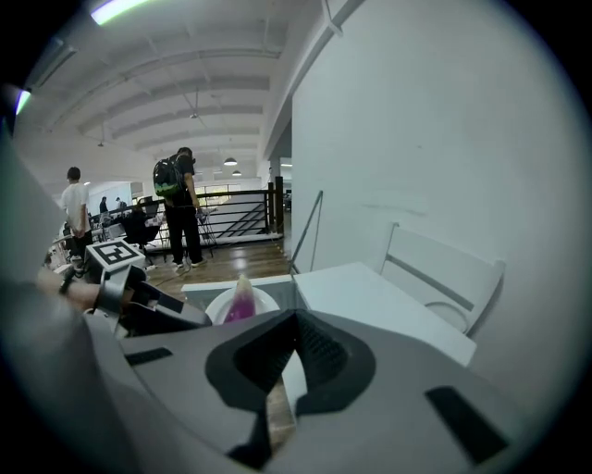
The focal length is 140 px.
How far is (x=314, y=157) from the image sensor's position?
35.20 inches

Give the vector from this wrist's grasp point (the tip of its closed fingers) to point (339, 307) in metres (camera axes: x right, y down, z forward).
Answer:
(0.101, 0.105, 0.179)

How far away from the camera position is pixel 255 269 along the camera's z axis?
1.608 meters

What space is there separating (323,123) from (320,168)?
11.40 inches

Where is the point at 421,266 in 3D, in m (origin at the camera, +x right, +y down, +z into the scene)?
(0.339, 0.080, 0.303)

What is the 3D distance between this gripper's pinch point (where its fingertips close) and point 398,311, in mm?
308

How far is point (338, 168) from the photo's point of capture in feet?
2.206

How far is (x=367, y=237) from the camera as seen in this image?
0.532m

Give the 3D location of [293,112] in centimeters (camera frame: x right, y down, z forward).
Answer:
(-3.5, -130.0, 117.7)

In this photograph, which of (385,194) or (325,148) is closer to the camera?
(385,194)

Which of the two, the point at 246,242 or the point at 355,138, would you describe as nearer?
the point at 355,138

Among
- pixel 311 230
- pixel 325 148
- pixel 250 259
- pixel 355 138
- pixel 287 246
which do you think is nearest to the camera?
pixel 355 138

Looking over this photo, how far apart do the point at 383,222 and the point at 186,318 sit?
56.6cm

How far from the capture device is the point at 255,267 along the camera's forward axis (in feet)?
5.469

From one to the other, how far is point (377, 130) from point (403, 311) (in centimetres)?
59.0

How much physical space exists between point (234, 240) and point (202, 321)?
7.817 feet

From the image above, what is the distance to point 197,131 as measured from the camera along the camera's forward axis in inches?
130.97

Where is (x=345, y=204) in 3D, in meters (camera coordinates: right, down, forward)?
(0.235, -0.159, 0.649)

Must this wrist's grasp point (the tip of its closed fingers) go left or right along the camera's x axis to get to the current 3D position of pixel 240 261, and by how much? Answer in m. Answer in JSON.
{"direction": "left", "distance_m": 0.745}

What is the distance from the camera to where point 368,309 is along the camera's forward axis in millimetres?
275

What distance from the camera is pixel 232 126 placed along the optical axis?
3524mm

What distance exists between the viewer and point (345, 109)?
1.733 ft

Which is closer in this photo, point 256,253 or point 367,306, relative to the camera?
point 367,306

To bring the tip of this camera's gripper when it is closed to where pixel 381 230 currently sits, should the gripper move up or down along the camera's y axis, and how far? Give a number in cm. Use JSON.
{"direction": "up", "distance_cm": 7.8}

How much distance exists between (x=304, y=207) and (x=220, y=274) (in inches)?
48.15

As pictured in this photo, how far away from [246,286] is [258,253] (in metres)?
1.880

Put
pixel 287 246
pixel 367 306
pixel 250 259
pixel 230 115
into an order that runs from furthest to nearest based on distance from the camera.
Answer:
1. pixel 230 115
2. pixel 287 246
3. pixel 250 259
4. pixel 367 306
